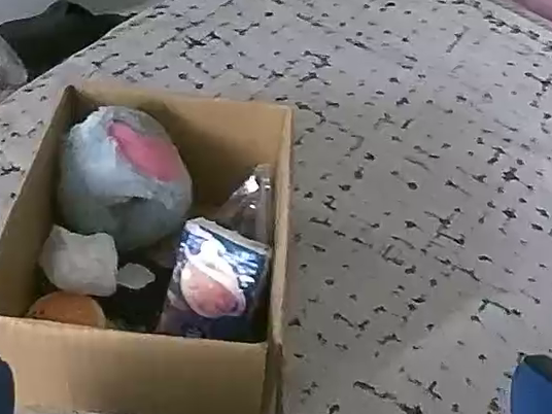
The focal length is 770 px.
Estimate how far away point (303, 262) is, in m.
0.529
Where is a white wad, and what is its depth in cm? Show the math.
Pixel: (80, 260)
Opposite edges: (39, 254), (120, 269)
Apparent size = sqrt((120 - 39)**2 + (269 - 254)**2) = 82 px
True size ~ 5.0 cm
Depth = focal length * true size / apparent size = 770 * 5.0 / 82 = 47.0 cm
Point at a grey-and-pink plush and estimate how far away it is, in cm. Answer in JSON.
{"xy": [124, 173], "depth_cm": 45.7}
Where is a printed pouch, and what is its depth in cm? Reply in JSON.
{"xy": [216, 279], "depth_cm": 42.5}
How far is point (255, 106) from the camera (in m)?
0.498
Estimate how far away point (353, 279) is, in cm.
51.9
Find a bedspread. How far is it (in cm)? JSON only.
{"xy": [531, 153], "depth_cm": 63.8}
